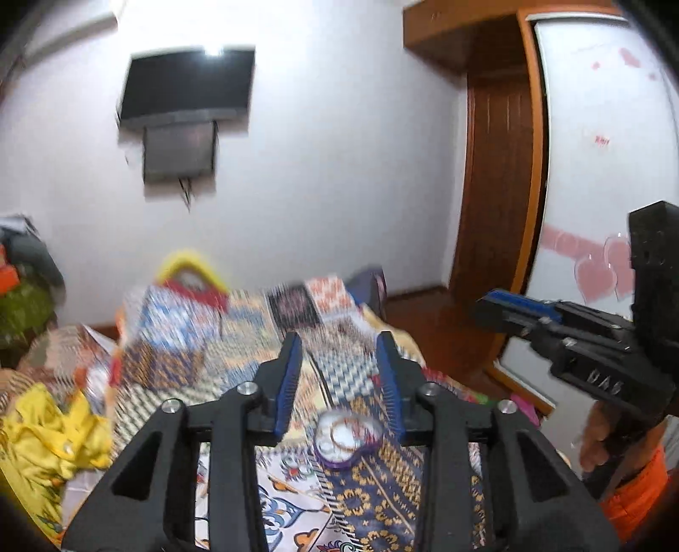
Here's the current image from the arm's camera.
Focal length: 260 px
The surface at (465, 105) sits 1733 mm from the camera.
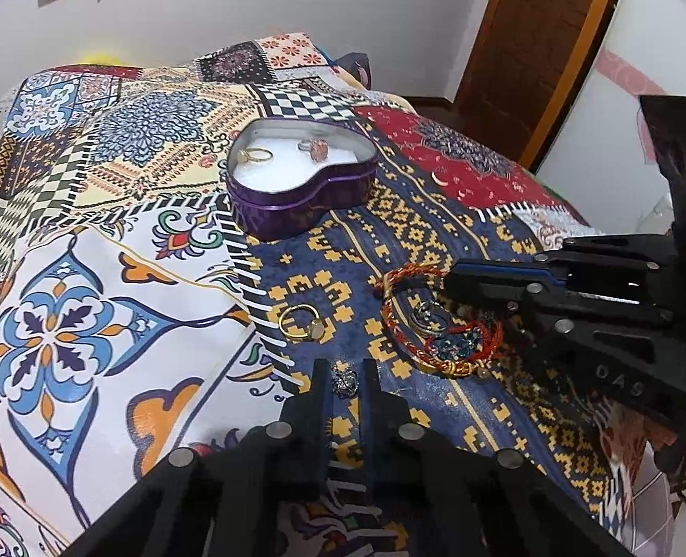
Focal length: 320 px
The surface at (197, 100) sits 260 mm from the camera.
